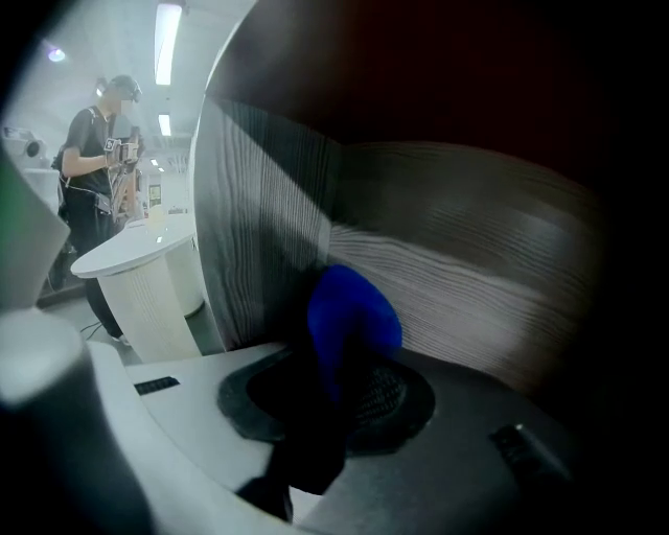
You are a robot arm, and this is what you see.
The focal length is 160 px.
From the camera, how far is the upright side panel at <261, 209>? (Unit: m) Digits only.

0.115

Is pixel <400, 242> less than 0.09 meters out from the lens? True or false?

false

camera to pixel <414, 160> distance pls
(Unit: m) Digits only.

0.112

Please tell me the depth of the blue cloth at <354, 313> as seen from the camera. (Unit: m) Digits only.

0.105

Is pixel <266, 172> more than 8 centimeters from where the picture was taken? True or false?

true

